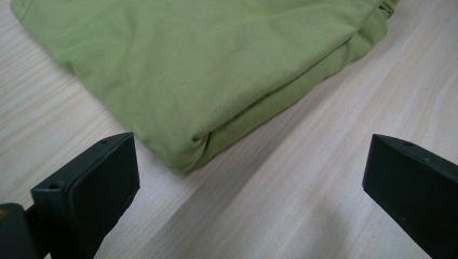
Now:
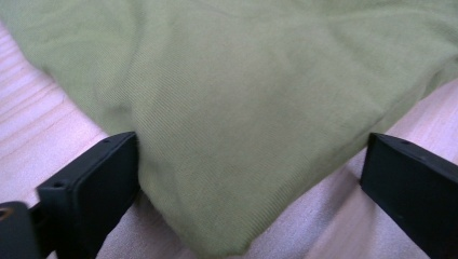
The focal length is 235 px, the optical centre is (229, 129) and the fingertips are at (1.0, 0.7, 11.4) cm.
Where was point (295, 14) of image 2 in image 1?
[247, 16]
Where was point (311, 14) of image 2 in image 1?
[259, 15]
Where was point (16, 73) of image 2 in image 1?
[46, 73]
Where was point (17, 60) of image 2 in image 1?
[47, 64]
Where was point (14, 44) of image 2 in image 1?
[44, 53]
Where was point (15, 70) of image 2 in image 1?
[45, 71]
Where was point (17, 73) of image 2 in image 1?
[47, 73]
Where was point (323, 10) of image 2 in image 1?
[267, 11]
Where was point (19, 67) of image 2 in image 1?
[48, 68]
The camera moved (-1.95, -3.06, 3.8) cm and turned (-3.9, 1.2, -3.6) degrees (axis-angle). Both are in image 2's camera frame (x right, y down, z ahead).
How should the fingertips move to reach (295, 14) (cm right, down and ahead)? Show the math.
Same point in image 1: (247, 16)
Lens distortion: small
Corrected for the turn = (247, 16) rotated by (3.9, -1.2, 3.6) degrees = (250, -3)
Parallax in x = 250 - 295 = -45 px
Pixels from centre = 250 - 229 = 21 px
Depth = (focal length × move right - pixels from centre × move ahead) / parallax = (235 × (-1.95) - 21 × 3.8) / (-45) = (-458.25 - 79.8) / (-45) = -538.05 / (-45) = 12.0 cm
Right of the camera = (x - centre x) × depth / focal length = (295 - 229) × 12.0 / 235 = 3.4 cm
Down from the camera = (y - centre y) × depth / focal length = (14 - 129) × 12.0 / 235 = -5.9 cm
From the fingertips = (right, down, depth) - fingertips = (3.4, -5.9, 12.0) - (1.0, 0.7, 11.4) = (2.4, -6.6, 0.6) cm
Between the fingers? no
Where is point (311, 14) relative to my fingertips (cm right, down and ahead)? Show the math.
Same point in image 1: (259, 15)
Lens distortion: small
Corrected for the turn = (259, 15) rotated by (3.9, -1.2, 3.6) degrees = (263, -3)
Parallax in x = 263 - 311 = -48 px
Pixels from centre = 263 - 229 = 34 px
Depth = (focal length × move right - pixels from centre × move ahead) / parallax = (235 × (-1.95) - 34 × 3.8) / (-48) = (-458.25 - 129.2) / (-48) = -587.45 / (-48) = 12.2 cm
Right of the camera = (x - centre x) × depth / focal length = (311 - 229) × 12.2 / 235 = 4.3 cm
Down from the camera = (y - centre y) × depth / focal length = (14 - 129) × 12.2 / 235 = -6.0 cm
From the fingertips = (right, down, depth) - fingertips = (4.3, -6.0, 12.2) - (1.0, 0.7, 11.4) = (3.3, -6.7, 0.8) cm
Between the fingers? no
